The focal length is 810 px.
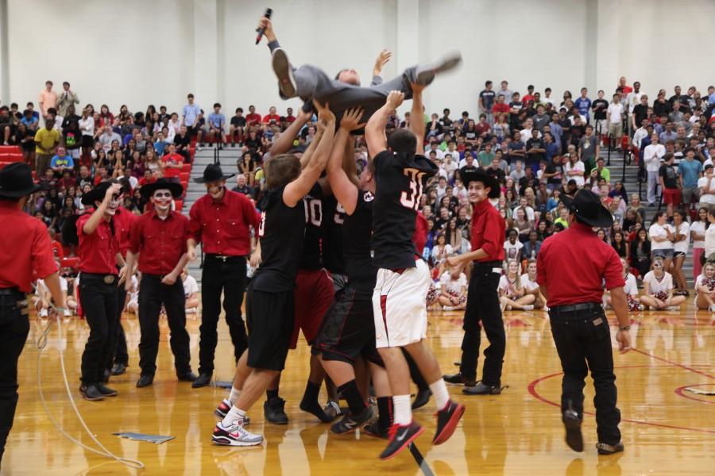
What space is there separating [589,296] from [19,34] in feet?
77.4

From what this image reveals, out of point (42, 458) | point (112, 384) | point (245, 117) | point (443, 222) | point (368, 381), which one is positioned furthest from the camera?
point (245, 117)

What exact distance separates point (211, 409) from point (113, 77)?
20.4 metres

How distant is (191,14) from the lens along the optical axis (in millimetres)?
25328

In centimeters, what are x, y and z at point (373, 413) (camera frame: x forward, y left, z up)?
(656, -13, -143)

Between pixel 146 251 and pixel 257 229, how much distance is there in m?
1.22

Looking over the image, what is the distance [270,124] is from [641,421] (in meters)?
17.3

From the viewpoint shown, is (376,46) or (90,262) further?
(376,46)

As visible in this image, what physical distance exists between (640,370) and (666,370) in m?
0.31

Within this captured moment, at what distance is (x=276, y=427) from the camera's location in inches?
251

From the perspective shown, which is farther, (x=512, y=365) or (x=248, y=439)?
(x=512, y=365)

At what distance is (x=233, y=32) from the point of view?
25.6 metres

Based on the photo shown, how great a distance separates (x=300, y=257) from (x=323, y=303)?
46 cm

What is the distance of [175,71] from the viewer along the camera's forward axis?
2528cm

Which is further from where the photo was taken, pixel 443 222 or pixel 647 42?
pixel 647 42

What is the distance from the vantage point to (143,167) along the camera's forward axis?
20703mm

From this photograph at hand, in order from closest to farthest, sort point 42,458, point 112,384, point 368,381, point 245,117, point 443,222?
point 42,458, point 368,381, point 112,384, point 443,222, point 245,117

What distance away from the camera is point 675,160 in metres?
20.4

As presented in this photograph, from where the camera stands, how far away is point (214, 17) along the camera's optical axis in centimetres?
2517

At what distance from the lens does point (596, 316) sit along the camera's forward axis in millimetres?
5504

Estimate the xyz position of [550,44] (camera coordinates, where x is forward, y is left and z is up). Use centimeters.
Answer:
(2619, -626, 629)

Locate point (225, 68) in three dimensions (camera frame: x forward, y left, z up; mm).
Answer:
(25641, 4191, 5374)

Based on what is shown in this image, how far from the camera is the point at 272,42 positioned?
5.80 m
